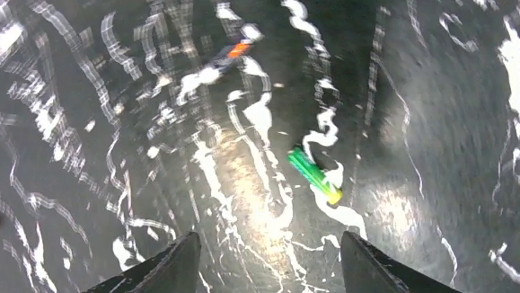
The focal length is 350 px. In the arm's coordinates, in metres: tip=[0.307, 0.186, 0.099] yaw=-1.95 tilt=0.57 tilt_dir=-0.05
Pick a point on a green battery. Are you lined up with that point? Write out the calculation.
Green battery: at (299, 160)
Spot straight below the gripper: (301, 180)
Offset right in the picture ~ -0.001 m
Offset up in the picture ~ 0.016 m
Picture right, in the arm's axes = (cos(yaw), sin(yaw)) = (cos(-1.95), sin(-1.95)) = (-0.370, -0.929)
Picture up, in the arm's axes = (-sin(yaw), cos(yaw)) = (0.929, -0.370)
Move = offset right * picture right + offset up * picture up = -0.001 * (-0.370, -0.929) + 0.016 * (0.929, -0.370) = (0.015, -0.005) m
Target = tip + move = (0.307, 0.186) + (0.015, -0.005) = (0.322, 0.181) m
Distance to move = sqrt(0.015**2 + (-0.005)**2) = 0.016 m
Lined up (within 0.02 m)? 0.016 < 0.02, so yes
